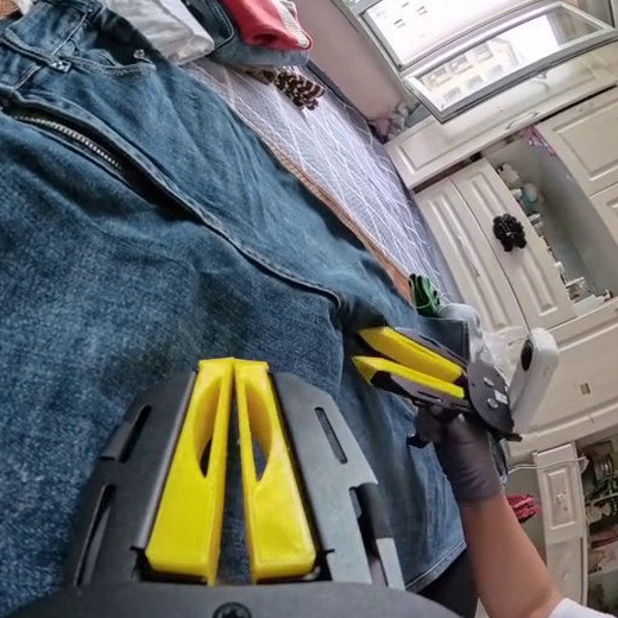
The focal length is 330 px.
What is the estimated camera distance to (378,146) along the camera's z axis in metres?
3.371

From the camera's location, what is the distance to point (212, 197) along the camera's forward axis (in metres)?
0.405

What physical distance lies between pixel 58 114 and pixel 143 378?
10.33 inches

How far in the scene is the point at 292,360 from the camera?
1.171 feet

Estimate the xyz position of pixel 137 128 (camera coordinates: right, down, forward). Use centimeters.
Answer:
(-18.9, -22.2, 33.6)

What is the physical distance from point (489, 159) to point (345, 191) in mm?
2488

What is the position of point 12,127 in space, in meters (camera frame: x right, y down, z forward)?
(-0.189, -0.137, 0.152)

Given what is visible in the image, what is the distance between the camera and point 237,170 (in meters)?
0.490

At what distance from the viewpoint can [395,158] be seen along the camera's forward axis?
11.175ft

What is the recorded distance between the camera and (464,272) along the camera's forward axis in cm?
274.0

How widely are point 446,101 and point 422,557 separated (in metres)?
3.814

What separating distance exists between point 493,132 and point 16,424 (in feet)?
12.050

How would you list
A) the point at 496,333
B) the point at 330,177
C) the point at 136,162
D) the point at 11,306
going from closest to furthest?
1. the point at 11,306
2. the point at 136,162
3. the point at 330,177
4. the point at 496,333

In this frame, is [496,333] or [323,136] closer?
[323,136]

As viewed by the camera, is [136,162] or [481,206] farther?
[481,206]

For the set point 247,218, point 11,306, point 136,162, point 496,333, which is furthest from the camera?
point 496,333

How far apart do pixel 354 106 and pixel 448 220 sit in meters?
1.600

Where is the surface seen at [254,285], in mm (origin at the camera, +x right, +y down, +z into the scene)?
(-58, -26, 362)

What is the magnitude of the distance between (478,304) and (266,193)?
2476 millimetres

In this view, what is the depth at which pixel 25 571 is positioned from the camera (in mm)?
74

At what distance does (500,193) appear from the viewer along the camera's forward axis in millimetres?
2721

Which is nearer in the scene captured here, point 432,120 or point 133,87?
point 133,87

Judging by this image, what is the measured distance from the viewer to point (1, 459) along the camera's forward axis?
9.5cm
